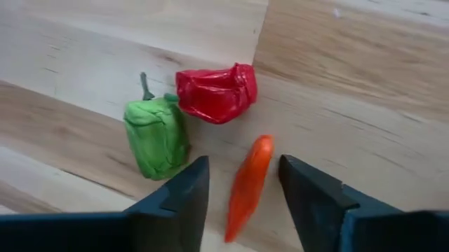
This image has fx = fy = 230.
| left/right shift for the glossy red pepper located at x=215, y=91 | 1.5 centimeters left |
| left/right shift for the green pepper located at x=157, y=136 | 4.2 centimeters left |
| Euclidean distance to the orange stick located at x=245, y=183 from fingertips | 0.9 centimeters |
